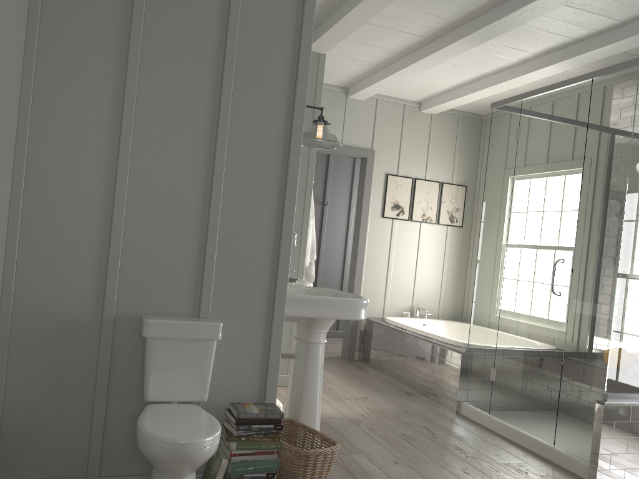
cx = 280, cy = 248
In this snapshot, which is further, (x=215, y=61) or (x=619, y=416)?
(x=619, y=416)

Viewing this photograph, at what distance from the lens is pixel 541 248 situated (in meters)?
3.58

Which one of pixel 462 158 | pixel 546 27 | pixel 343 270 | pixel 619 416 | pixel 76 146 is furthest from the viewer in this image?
pixel 343 270

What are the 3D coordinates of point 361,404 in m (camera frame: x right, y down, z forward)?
(0.60, 1.17, 4.13)

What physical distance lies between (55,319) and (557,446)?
294cm

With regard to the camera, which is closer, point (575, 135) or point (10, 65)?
point (10, 65)

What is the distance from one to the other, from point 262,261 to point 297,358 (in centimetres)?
74

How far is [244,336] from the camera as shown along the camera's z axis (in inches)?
97.8

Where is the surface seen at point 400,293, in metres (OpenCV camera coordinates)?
(1.27, 0.48, 5.89)

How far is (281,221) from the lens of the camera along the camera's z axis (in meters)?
2.51

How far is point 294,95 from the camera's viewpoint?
8.24 feet

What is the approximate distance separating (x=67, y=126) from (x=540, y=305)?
2976mm

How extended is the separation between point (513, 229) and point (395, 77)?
179 centimetres

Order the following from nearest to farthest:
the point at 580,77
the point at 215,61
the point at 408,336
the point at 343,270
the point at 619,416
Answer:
the point at 215,61
the point at 619,416
the point at 580,77
the point at 408,336
the point at 343,270

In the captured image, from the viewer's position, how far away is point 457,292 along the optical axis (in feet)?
20.1

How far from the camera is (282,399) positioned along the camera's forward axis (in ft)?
13.3

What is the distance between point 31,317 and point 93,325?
0.24 meters

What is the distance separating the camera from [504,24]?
11.6ft

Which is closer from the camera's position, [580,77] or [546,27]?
[580,77]

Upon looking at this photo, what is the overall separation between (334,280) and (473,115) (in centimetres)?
258

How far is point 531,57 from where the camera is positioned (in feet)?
14.1

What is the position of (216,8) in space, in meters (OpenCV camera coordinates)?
(-0.28, -1.04, 2.38)

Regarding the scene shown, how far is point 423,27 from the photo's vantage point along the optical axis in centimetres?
395
